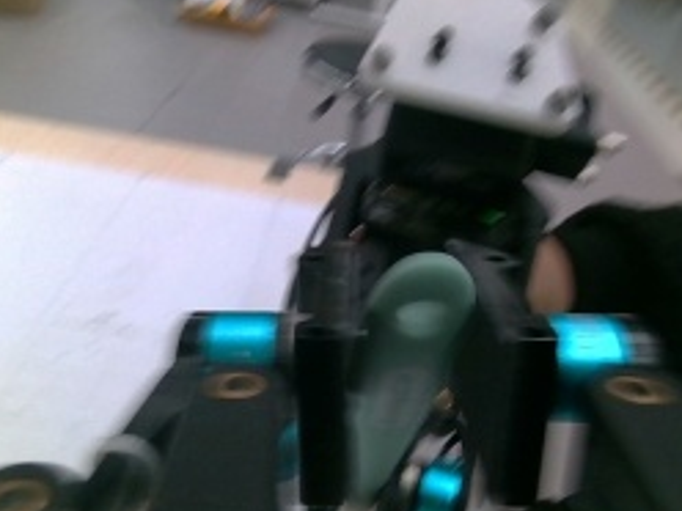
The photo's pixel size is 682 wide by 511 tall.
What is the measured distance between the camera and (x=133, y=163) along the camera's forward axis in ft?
1.890

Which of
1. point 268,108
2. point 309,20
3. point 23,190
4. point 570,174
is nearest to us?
point 570,174

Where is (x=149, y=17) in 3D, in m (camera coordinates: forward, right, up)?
(2.804, -0.896, 1.115)

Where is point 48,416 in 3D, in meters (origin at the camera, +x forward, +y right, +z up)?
(0.336, -0.166, -0.091)

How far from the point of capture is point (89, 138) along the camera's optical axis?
23.80 inches

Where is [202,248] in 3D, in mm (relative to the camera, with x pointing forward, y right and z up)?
(480, -112, 5)

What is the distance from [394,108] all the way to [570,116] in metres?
0.044

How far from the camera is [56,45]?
7.870ft

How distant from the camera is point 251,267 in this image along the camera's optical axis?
0.469 meters

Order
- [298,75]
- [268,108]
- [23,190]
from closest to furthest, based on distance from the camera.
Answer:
[23,190] < [268,108] < [298,75]

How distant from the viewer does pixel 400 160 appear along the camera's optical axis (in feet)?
0.568

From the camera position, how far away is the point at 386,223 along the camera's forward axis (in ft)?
0.607

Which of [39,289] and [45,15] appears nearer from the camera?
[39,289]

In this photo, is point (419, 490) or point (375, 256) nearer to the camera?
point (419, 490)

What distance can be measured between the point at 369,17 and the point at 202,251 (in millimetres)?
3145

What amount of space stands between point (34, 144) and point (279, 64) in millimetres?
2115

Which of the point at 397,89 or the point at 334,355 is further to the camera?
the point at 397,89

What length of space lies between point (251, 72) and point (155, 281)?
2161mm

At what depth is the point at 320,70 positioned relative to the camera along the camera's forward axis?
1394 mm

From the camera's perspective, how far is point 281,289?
0.454 m

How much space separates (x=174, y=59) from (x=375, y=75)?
8.269 ft

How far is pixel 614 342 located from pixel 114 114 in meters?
2.131

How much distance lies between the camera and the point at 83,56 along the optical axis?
2342 mm
